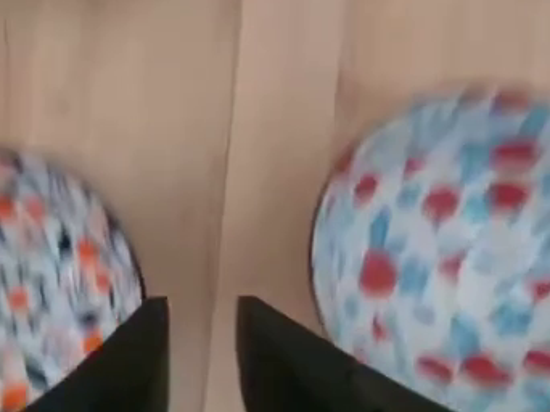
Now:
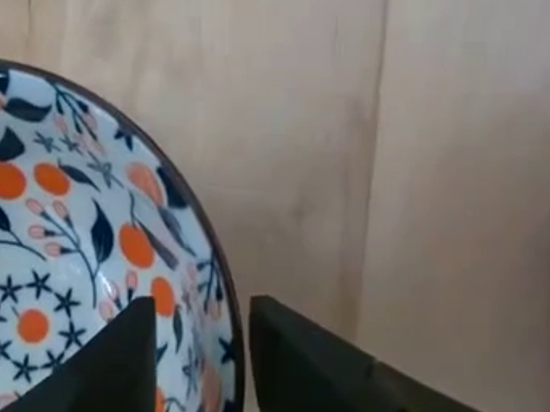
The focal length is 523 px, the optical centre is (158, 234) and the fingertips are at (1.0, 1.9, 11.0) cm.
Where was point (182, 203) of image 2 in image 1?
[115, 228]
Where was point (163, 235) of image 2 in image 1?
[103, 248]
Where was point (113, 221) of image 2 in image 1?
[72, 235]
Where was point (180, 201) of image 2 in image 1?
[114, 227]
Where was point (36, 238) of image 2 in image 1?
[20, 247]
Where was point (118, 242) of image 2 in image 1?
[74, 248]
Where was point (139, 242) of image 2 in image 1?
[88, 248]
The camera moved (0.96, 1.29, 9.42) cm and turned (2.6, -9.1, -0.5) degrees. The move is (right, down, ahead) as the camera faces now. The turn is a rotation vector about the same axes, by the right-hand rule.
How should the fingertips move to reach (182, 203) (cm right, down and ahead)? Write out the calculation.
In image 1: (115, 228)
Lens distortion: small
Without the rotation = (115, 228) rotated by (-2.6, 9.1, 0.5) degrees = (198, 252)
Shift in y = 252 - 203 = 49 px
Pixels from centre = 252 - 234 = 18 px
Depth = (focal length × move down - pixels from centre × move ahead) / shift = (523 × 1.29 - 18 × 9.42) / 49 = (674.67 - 169.56) / 49 = 505.11 / 49 = 10.3 cm
Right of the camera = (x - centre x) × depth / focal length = (182 - 158) × 10.3 / 523 = 0.5 cm
Down from the camera = (y - centre y) × depth / focal length = (203 - 234) × 10.3 / 523 = -0.6 cm
From the fingertips = (right, down, depth) - fingertips = (0.5, -0.6, 10.3) - (1.0, 1.9, 11.0) = (-0.5, -2.5, -0.7) cm
Would the fingertips close on that exact spot? no
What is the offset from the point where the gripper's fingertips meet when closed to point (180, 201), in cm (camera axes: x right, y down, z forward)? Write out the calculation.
In image 1: (114, 227)
Lens distortion: small
Without the rotation = (114, 227) rotated by (-2.6, 9.1, 0.5) degrees = (197, 251)
Shift in y = 251 - 201 = 50 px
Pixels from centre = 251 - 234 = 17 px
Depth = (focal length × move down - pixels from centre × move ahead) / shift = (523 × 1.29 - 17 × 9.42) / 50 = (674.67 - 160.14) / 50 = 514.53 / 50 = 10.3 cm
Right of the camera = (x - centre x) × depth / focal length = (180 - 158) × 10.3 / 523 = 0.4 cm
Down from the camera = (y - centre y) × depth / focal length = (201 - 234) × 10.3 / 523 = -0.6 cm
From the fingertips = (right, down, depth) - fingertips = (0.4, -0.6, 10.3) - (1.0, 1.9, 11.0) = (-0.6, -2.5, -0.7) cm
Would the fingertips close on that exact spot? no
